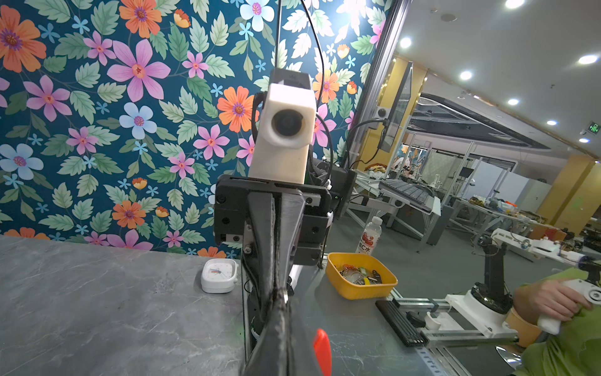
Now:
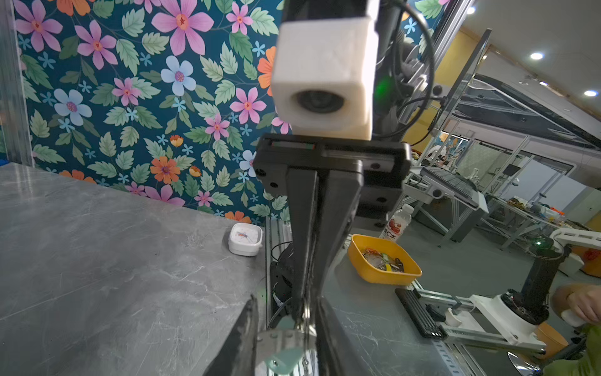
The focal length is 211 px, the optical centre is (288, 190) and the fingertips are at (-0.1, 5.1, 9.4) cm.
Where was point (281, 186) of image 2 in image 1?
[233, 220]
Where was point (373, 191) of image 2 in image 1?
[309, 221]
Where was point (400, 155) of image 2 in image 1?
[324, 192]
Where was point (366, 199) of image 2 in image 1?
[304, 229]
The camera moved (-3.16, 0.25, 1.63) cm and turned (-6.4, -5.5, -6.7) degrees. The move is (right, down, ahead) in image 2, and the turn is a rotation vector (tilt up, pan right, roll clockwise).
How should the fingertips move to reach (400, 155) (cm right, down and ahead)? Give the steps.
Same point in image 1: (324, 192)
Lens distortion: small
Corrected for the turn = (324, 192) rotated by (6.4, 5.5, 6.7) degrees = (346, 174)
Shift in x = 346 - 400 = -54 px
Pixels from centre = 346 - 288 = 58 px
Depth = (focal length · move right - pixels from centre · move ahead) / shift = (211 · (-3.16) - 58 · 1.63) / (-54) = (-666.76 - 94.54) / (-54) = -761.3 / (-54) = 14.1 cm
Right of the camera = (x - centre x) · depth / focal length = (400 - 288) · 14.1 / 211 = 7.5 cm
Down from the camera = (y - centre y) · depth / focal length = (155 - 190) · 14.1 / 211 = -2.3 cm
From the fingertips = (right, down, depth) - fingertips = (7.5, -2.3, 14.1) - (-0.1, 5.1, 9.4) = (7.6, -7.4, 4.7) cm
Between the fingers? no
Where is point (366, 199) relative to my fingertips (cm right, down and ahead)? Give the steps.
Same point in image 1: (304, 229)
Lens distortion: small
Corrected for the turn = (304, 229) rotated by (6.4, 5.5, 6.7) degrees = (321, 208)
Shift in x = 321 - 366 = -45 px
Pixels from centre = 321 - 288 = 33 px
Depth = (focal length · move right - pixels from centre · move ahead) / shift = (211 · (-3.16) - 33 · 1.63) / (-45) = (-666.76 - 53.79) / (-45) = -720.55 / (-45) = 16.0 cm
Right of the camera = (x - centre x) · depth / focal length = (366 - 288) · 16.0 / 211 = 5.9 cm
Down from the camera = (y - centre y) · depth / focal length = (199 - 190) · 16.0 / 211 = 0.7 cm
From the fingertips = (right, down, depth) - fingertips = (5.9, 0.7, 16.0) - (-0.1, 5.1, 9.4) = (6.0, -4.4, 6.6) cm
Between the fingers? no
